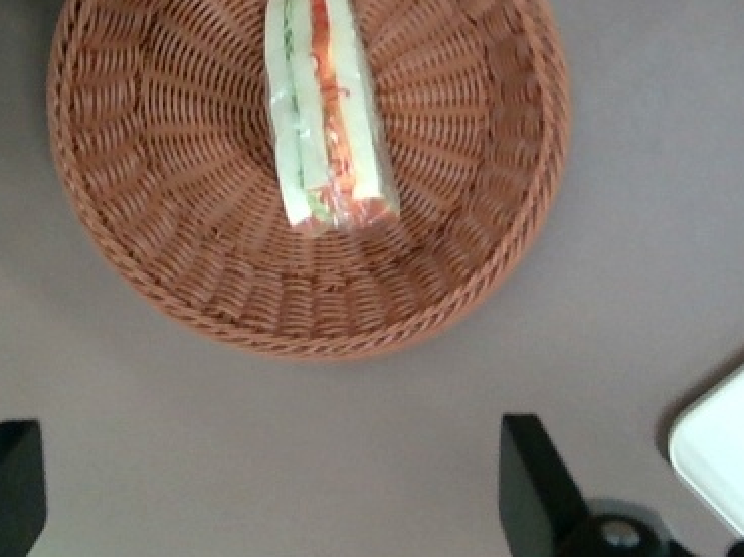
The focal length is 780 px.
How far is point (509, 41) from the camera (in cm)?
44.7
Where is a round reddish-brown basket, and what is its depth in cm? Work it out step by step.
Pixel: (159, 111)
Edges: (49, 102), (568, 102)
Span in the image = 568 - 49 = 519 px
Actual span: about 29.1 cm
Distance from the camera = focal length * actual span / span in the image = 780 * 29.1 / 519 = 43.7 cm
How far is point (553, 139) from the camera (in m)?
0.44
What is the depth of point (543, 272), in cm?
51.7
